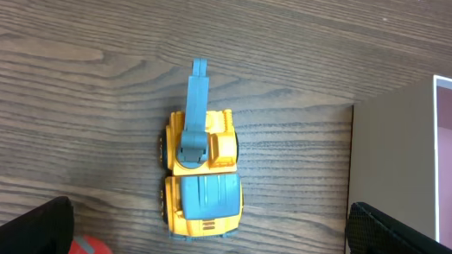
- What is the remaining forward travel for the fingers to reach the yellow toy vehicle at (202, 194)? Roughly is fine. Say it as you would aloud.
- Seven centimetres.
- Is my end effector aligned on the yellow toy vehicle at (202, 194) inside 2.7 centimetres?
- No.
